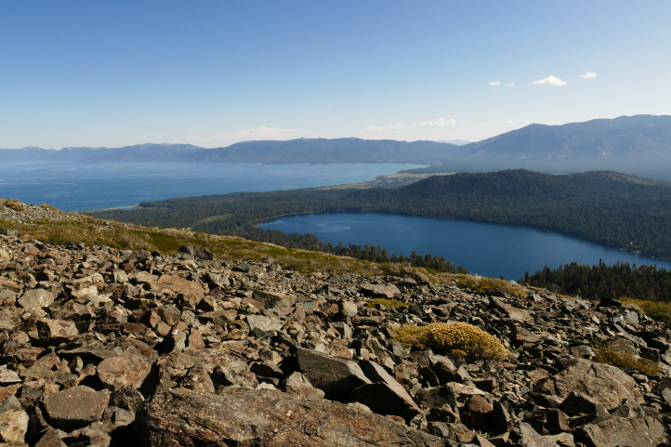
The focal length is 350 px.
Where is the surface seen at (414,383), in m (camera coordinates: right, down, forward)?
(2.36, 4.79, 10.59)

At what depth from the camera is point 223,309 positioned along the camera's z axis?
1425 centimetres

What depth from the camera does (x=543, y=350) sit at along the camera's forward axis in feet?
52.2

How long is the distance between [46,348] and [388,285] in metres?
22.7

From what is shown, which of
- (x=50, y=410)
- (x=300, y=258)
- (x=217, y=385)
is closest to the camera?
(x=50, y=410)

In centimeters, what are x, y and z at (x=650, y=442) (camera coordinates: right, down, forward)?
(783, 548, 898)

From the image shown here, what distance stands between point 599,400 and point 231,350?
11740 millimetres

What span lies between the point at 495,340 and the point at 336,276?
2060 cm

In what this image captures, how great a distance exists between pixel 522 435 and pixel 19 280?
60.6 ft

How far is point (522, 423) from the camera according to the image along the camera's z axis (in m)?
8.88

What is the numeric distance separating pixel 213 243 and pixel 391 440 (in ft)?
187

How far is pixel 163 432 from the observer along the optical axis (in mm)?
6072

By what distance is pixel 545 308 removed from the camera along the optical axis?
85.9 ft

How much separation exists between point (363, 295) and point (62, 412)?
67.7ft

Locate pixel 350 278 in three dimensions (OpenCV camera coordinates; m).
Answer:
(1.46, 5.40, 34.26)

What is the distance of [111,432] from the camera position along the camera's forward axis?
6.44 meters

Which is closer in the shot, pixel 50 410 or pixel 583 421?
pixel 50 410

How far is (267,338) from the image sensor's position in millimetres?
12412

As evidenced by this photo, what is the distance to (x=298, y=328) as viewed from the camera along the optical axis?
45.7ft

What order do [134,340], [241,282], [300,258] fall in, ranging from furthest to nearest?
[300,258] → [241,282] → [134,340]

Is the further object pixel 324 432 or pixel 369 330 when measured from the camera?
pixel 369 330

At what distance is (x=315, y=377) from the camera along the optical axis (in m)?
9.49

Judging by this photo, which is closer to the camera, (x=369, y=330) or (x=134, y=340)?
(x=134, y=340)
